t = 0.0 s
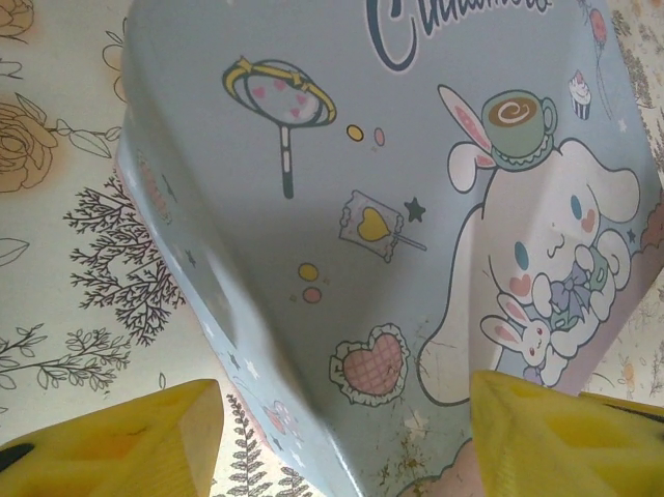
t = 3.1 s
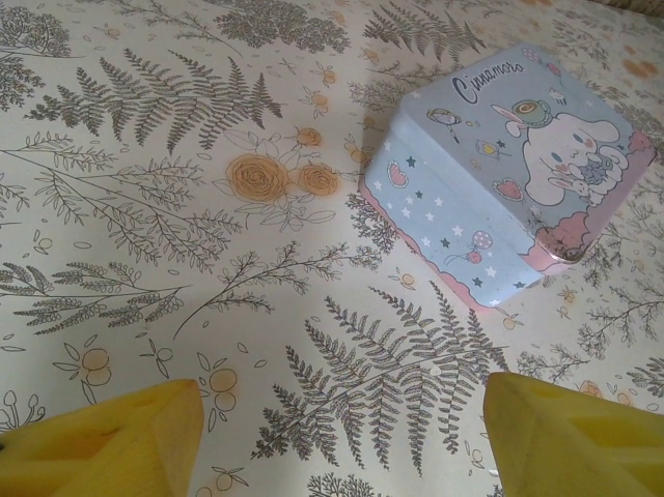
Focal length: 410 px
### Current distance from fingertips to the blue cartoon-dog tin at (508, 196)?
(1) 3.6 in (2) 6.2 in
(2)

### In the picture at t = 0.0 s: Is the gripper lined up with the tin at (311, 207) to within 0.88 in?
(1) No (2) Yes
(1)

